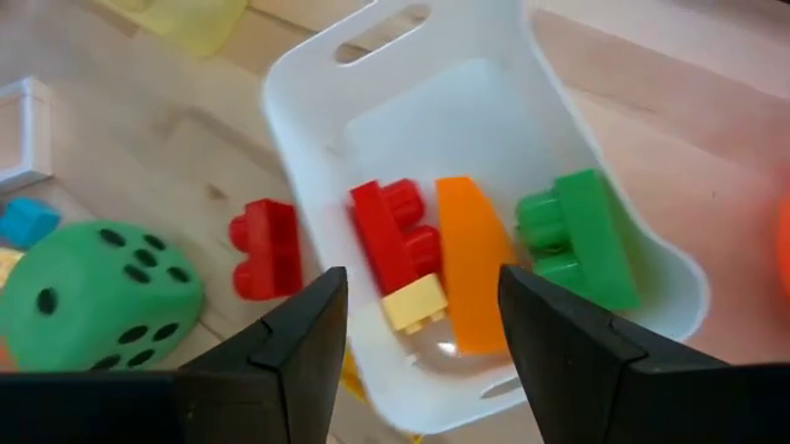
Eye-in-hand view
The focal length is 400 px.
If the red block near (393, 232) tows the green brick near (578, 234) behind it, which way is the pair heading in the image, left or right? left
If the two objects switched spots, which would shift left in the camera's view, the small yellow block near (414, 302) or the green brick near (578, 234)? the green brick
